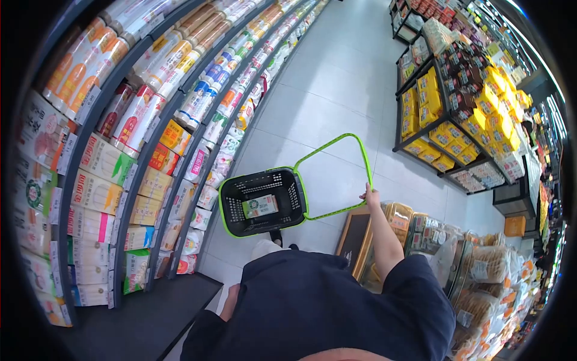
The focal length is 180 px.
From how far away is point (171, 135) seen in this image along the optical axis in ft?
2.297

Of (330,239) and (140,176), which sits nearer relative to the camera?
(140,176)

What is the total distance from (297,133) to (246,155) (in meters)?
0.516

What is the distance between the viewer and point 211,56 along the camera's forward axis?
646 millimetres

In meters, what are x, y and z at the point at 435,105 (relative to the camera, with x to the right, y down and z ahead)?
(1.196, -0.623, 1.119)

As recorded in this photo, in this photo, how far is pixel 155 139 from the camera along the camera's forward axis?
21.04 inches

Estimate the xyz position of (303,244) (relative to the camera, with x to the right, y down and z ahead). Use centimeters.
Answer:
(8.4, 55.3, 148.6)

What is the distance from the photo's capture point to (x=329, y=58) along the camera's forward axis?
1.989 m

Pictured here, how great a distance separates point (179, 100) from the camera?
1.954 ft

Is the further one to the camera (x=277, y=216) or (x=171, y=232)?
(x=277, y=216)

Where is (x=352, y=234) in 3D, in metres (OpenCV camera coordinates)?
(0.437, 0.414, 1.280)

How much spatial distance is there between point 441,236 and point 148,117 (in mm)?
1224

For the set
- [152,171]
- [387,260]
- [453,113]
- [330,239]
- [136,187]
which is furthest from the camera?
[330,239]

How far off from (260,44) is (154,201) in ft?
4.118

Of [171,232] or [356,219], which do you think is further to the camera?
[356,219]

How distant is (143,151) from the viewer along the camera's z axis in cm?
50.3

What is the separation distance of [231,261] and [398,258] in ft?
5.066

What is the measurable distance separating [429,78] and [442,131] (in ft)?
2.086

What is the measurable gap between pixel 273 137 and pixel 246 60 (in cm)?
76.4

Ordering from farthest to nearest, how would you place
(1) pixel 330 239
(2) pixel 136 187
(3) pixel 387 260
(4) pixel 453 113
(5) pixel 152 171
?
1. (1) pixel 330 239
2. (4) pixel 453 113
3. (5) pixel 152 171
4. (2) pixel 136 187
5. (3) pixel 387 260

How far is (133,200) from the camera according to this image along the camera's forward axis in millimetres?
478

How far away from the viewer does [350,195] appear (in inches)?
64.00

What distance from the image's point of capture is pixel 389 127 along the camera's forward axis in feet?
6.224
